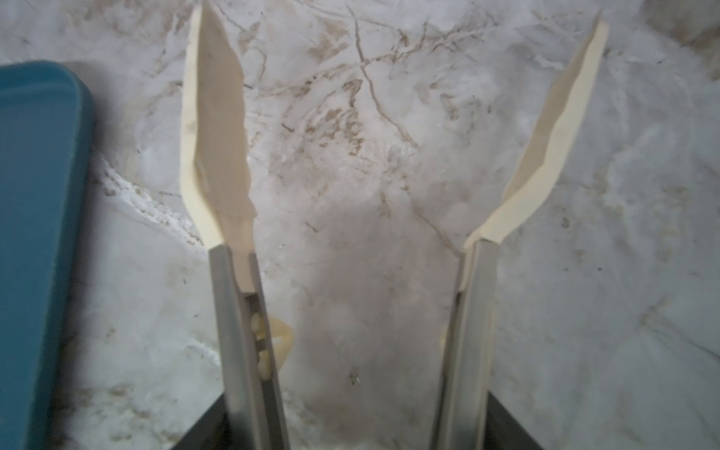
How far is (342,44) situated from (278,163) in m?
0.077

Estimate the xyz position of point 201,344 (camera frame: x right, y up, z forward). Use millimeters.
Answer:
(-71, -50, 116)

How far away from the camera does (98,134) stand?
14.8 cm

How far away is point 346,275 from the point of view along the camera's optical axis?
120 mm

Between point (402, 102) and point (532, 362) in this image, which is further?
point (402, 102)

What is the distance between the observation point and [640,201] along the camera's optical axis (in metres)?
0.120

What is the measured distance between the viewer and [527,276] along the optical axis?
115mm

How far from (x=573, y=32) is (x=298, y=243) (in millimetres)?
181

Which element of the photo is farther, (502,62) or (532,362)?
(502,62)

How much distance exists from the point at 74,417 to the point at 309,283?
4.52 inches

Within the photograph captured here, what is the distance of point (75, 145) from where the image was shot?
0.428 feet

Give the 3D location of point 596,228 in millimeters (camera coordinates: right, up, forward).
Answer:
(105, -1, 118)

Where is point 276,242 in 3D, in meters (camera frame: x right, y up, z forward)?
(-0.040, -0.008, 0.126)

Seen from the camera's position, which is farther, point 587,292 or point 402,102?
point 402,102

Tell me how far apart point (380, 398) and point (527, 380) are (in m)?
0.059

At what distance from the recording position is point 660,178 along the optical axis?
0.400 feet

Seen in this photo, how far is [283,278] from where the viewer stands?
0.121 meters

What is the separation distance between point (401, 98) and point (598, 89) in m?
0.100

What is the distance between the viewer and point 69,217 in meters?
0.124

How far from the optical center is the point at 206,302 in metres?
0.121
